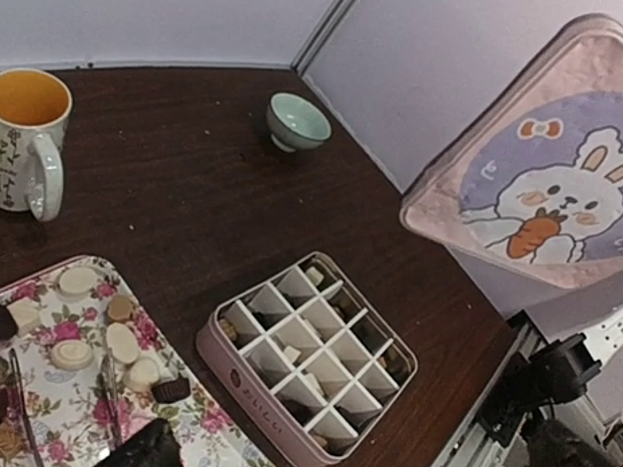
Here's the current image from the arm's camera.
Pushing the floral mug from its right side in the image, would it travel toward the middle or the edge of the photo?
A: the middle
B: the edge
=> B
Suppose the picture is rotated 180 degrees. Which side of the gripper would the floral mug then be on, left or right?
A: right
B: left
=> A
